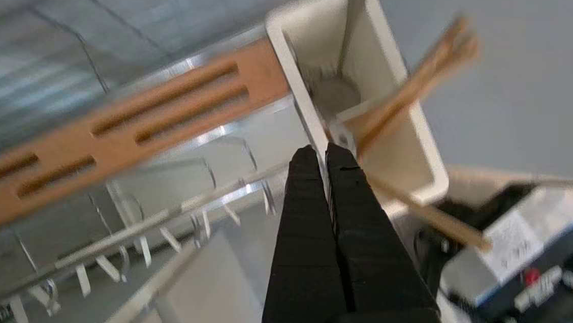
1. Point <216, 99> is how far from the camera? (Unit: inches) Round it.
10 inches
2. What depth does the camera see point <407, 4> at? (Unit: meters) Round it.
0.72 meters
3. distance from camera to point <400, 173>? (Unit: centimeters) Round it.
29 centimeters
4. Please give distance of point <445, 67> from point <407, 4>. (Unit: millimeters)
628 millimeters
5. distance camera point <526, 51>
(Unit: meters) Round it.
0.73 meters
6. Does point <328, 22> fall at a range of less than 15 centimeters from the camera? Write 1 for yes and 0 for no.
0
